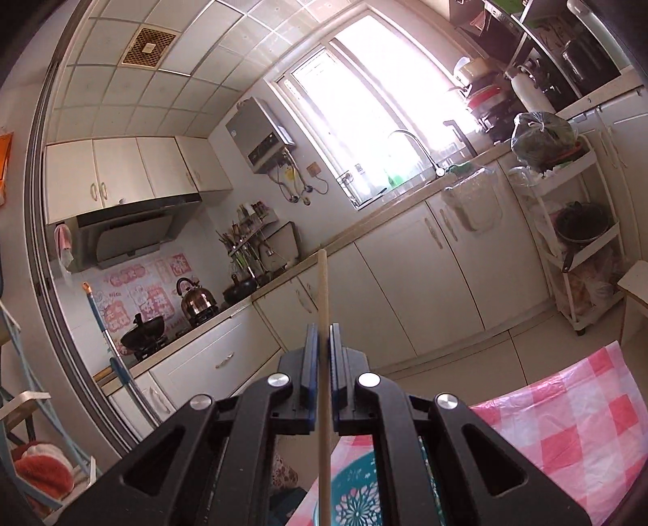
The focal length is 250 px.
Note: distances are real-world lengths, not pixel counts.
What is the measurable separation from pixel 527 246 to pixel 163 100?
2243mm

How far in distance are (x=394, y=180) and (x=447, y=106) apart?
62.7 centimetres

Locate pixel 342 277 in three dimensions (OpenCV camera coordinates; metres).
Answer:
(0.087, 0.030, 1.169)

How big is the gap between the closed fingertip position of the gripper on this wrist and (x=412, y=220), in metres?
0.933

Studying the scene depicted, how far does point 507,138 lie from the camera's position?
87.3 centimetres

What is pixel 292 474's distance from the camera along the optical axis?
2.587 feet

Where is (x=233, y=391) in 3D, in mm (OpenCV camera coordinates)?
(-449, 599, 1079)

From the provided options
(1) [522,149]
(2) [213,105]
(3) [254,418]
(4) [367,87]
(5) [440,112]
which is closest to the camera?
(3) [254,418]

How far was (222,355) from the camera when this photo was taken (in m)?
1.135

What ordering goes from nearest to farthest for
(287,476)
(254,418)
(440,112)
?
1. (254,418)
2. (287,476)
3. (440,112)

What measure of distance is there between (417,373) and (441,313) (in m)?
0.338

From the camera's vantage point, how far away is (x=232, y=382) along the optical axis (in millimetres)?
1102

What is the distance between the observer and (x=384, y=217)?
1.001m

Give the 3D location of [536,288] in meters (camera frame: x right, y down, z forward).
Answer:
(0.917, 0.073, 0.783)

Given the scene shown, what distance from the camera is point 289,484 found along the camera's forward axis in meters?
0.737

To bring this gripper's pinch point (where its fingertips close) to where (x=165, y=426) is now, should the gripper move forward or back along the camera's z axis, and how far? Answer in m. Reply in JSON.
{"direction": "back", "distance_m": 0.076}

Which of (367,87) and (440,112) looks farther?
(367,87)

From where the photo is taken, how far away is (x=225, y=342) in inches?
46.63

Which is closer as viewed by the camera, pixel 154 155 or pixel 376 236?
pixel 376 236

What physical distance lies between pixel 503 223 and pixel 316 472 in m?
1.280

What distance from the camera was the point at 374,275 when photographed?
1.100 meters

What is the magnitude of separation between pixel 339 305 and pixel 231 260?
1.144 metres

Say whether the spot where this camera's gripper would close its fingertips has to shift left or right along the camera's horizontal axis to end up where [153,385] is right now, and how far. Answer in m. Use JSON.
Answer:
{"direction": "left", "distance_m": 0.711}

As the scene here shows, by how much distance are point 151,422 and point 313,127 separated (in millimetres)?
1868

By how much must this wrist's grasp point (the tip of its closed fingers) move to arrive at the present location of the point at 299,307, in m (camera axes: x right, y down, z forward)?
(-0.134, 0.156, 1.195)

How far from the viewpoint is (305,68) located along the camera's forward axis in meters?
1.461

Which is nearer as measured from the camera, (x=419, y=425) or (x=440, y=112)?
(x=419, y=425)
